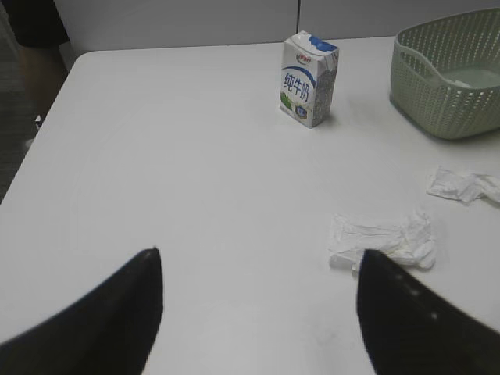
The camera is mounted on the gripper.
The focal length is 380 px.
fingertip-to-basket @ column 466, row 99 lateral offset: right 23.3cm
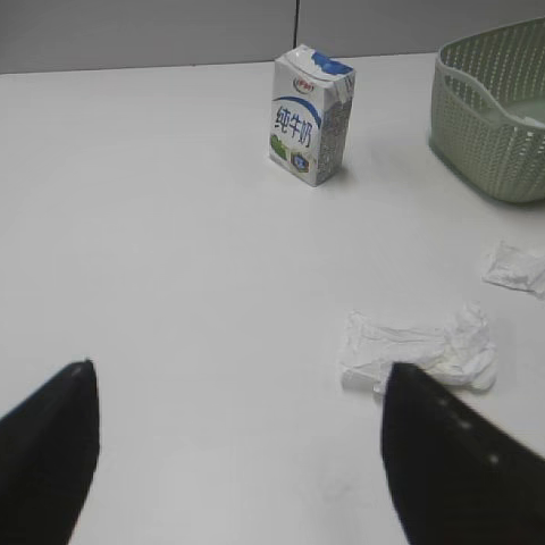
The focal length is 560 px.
fingertip-to-basket @ column 510, row 116 lateral offset: right 21.1cm
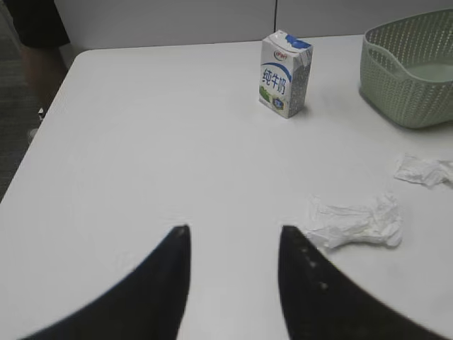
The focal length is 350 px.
fingertip-to-basket @ column 400, row 91 lateral offset: right 21.8cm
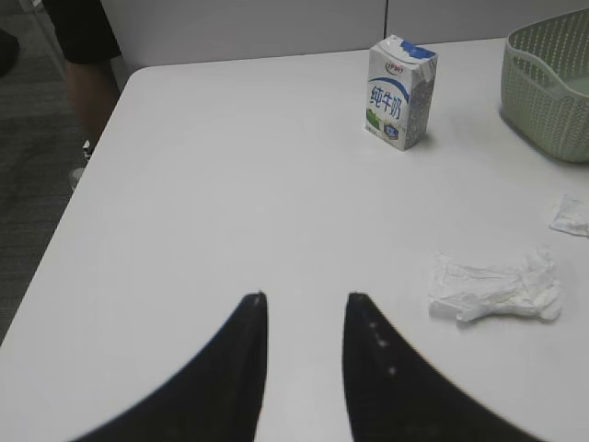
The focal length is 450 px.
fingertip-to-basket @ column 545, row 80 lateral offset: right 24.5cm
